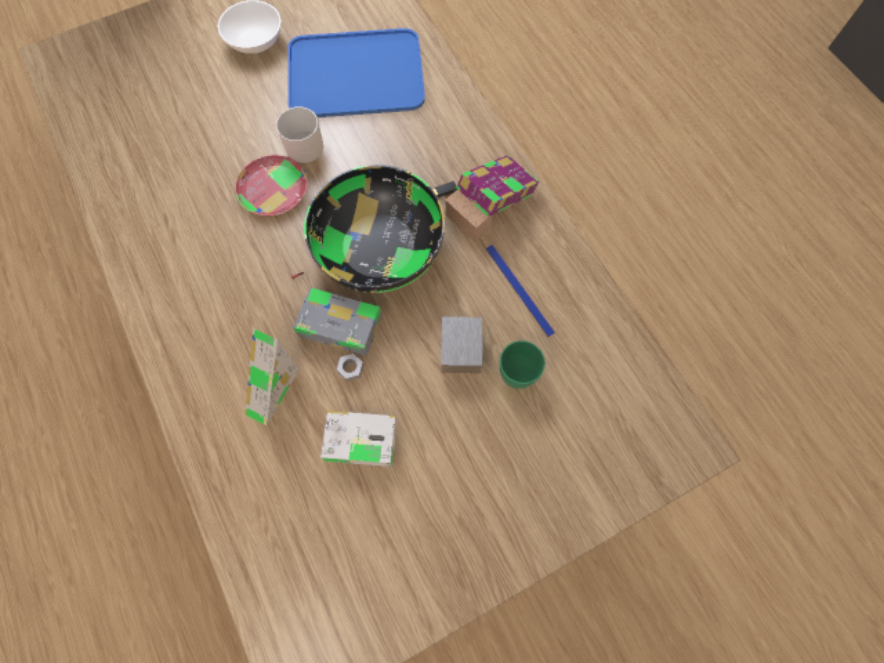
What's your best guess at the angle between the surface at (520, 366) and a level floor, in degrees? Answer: 0
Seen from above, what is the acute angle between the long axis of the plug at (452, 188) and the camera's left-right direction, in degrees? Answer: 21
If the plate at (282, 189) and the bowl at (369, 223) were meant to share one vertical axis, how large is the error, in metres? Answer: 0.238
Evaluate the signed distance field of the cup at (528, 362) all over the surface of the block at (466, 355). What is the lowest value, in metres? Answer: 0.027
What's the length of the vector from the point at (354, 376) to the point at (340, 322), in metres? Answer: 0.093
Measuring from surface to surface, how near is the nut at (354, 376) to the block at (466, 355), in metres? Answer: 0.131
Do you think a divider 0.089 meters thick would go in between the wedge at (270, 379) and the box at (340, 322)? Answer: no
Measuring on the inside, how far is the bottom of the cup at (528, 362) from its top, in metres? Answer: 0.046
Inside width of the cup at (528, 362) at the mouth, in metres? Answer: 0.069
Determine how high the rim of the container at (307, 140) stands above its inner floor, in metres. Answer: 0.066
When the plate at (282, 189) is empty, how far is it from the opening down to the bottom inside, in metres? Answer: 0.012
